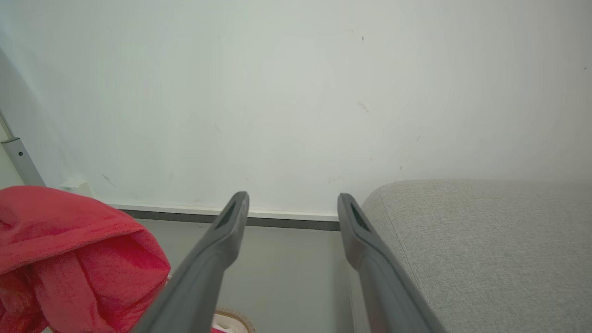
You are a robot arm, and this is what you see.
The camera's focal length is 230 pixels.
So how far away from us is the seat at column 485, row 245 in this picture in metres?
Approx. 0.262 m.
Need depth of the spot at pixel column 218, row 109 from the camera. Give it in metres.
Approx. 0.657 m.
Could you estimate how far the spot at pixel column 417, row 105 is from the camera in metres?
Approx. 0.584 m.
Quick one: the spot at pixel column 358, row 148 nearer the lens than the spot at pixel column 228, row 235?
No.
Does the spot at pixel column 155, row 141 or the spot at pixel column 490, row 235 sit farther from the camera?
The spot at pixel column 155, row 141.
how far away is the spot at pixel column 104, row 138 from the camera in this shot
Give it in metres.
Approx. 0.749 m.
